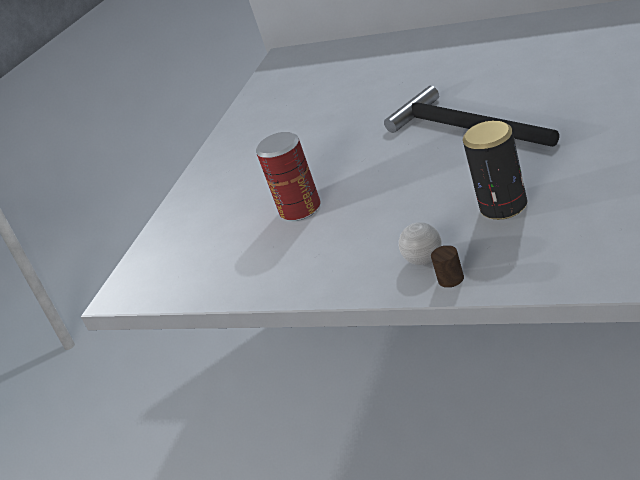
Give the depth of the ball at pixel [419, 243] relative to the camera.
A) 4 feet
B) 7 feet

A) 4 feet

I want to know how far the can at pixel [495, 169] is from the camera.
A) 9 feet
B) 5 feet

B) 5 feet

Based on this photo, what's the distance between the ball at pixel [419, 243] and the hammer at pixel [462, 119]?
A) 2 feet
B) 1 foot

B) 1 foot

